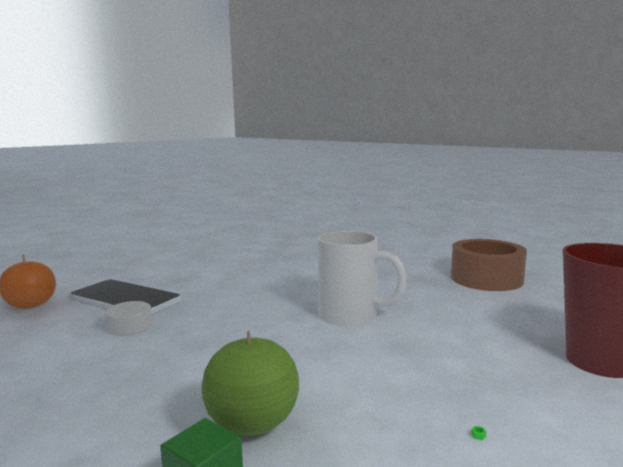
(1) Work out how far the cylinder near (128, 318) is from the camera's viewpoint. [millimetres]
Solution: 538 mm
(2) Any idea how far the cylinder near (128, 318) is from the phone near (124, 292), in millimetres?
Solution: 124 mm
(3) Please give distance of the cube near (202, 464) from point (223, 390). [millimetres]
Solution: 59 mm
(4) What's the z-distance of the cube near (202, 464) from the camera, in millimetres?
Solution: 288 mm
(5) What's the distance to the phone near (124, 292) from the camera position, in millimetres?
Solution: 651 mm
